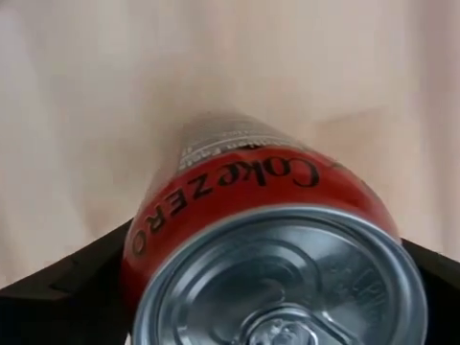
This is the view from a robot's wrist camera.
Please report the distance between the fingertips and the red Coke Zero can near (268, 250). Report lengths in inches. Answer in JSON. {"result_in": 1.8}
